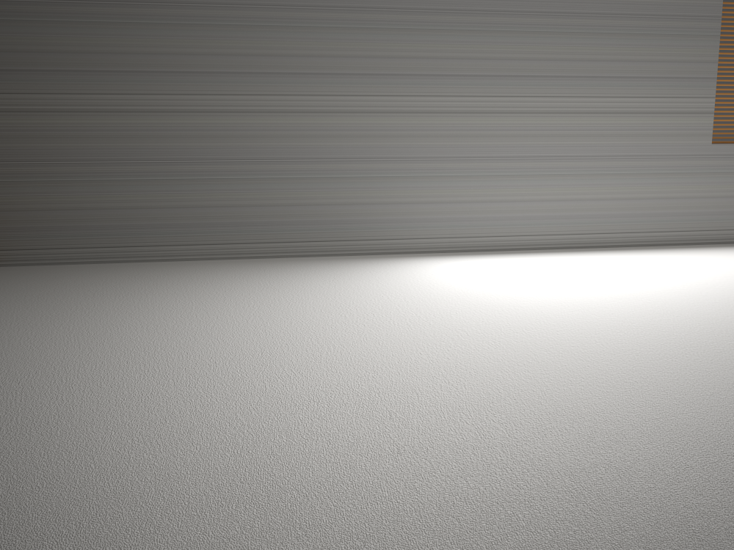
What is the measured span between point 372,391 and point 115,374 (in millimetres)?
836

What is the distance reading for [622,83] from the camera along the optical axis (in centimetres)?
398

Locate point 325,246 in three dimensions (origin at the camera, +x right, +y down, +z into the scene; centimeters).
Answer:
(-25, -18, 393)

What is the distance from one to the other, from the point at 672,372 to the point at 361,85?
7.85 ft

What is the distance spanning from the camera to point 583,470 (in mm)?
1538

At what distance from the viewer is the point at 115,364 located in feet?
7.22

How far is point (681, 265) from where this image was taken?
3694 millimetres

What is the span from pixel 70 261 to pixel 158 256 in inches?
19.4

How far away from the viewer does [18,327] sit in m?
2.60

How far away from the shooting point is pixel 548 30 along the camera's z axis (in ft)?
12.6

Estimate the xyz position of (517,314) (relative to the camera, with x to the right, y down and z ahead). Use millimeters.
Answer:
(634, 164, 2759)

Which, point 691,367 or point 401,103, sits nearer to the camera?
point 691,367

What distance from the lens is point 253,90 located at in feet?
12.0

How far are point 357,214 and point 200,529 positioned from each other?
275cm

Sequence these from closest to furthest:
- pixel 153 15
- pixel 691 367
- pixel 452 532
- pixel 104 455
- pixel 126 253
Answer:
pixel 452 532
pixel 104 455
pixel 691 367
pixel 153 15
pixel 126 253

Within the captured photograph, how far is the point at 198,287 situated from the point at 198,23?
1.51m

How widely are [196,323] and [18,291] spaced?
111 cm

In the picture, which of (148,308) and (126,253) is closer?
(148,308)

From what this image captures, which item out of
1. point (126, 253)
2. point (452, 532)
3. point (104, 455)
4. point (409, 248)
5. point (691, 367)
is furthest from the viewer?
point (409, 248)

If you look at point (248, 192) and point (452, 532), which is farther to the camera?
point (248, 192)

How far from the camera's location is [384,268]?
3617 mm

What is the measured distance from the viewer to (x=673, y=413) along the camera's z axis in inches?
72.0

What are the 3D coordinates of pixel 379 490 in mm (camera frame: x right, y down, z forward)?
(28, 471, 1459)
